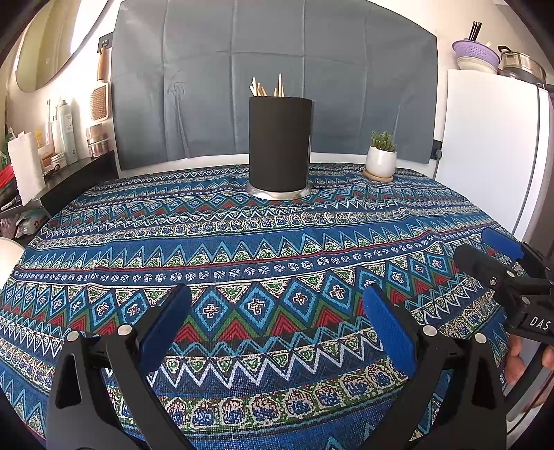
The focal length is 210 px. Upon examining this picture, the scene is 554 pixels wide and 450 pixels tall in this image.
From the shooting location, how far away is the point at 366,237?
0.843 ft

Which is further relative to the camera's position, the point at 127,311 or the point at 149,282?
the point at 149,282

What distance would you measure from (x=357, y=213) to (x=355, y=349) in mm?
222

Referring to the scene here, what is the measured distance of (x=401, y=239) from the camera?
0.837 feet

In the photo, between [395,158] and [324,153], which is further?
[324,153]

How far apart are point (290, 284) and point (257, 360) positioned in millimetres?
80

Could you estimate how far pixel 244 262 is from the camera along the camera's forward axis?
21.2cm

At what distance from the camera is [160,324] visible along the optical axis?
7.1cm

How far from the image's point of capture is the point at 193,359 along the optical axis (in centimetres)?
11.8

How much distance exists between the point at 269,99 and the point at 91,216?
36.6cm

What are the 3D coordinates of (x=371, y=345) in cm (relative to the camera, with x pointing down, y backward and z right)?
(9.1, -13.0, 7.1)

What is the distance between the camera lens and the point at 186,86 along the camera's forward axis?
1.523 feet

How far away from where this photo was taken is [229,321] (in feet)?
0.495

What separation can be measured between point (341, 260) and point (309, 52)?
596 millimetres

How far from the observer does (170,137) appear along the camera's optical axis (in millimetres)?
533

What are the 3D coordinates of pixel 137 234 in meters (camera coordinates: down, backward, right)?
(0.012, -0.237, -0.181)

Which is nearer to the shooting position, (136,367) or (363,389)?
(136,367)
